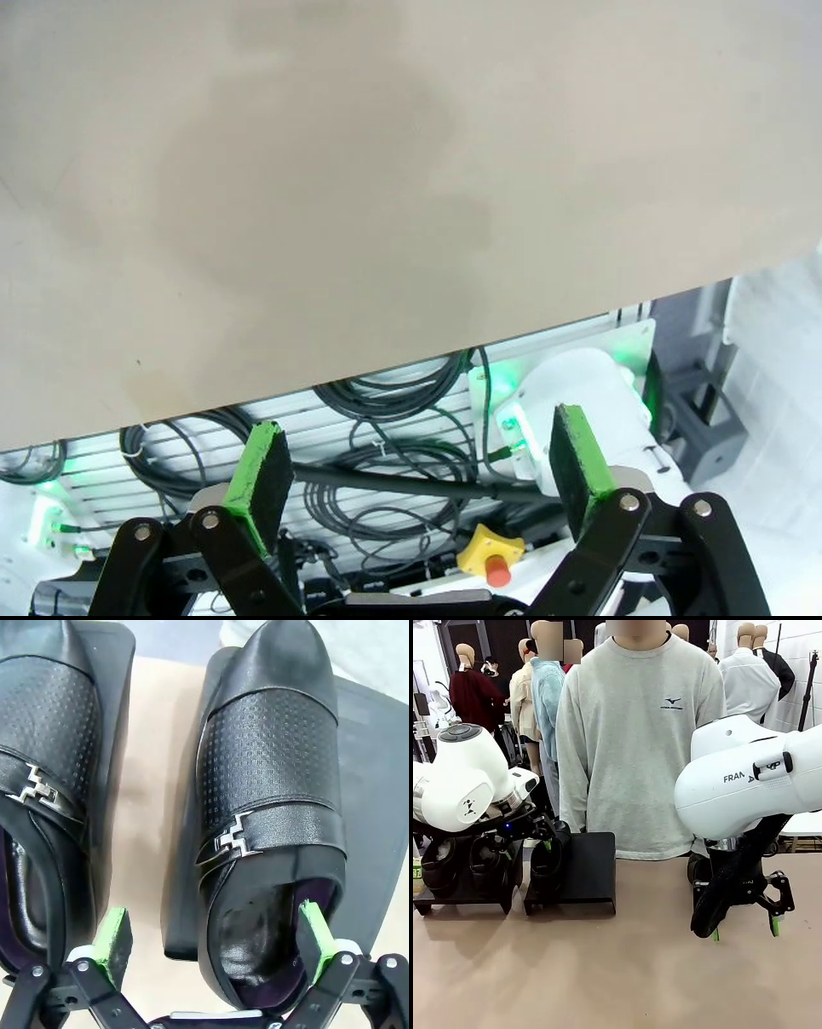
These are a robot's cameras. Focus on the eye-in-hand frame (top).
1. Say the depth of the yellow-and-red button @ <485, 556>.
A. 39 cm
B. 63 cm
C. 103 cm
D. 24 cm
B.
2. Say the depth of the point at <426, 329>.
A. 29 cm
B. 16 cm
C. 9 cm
A.
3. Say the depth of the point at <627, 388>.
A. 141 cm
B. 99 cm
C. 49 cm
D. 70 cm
C.
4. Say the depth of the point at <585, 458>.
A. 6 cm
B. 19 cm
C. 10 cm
C.
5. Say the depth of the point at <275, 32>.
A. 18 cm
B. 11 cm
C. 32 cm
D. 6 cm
A.
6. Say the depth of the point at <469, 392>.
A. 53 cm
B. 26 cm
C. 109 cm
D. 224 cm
A.
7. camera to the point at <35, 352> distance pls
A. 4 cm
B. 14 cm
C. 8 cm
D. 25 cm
D.
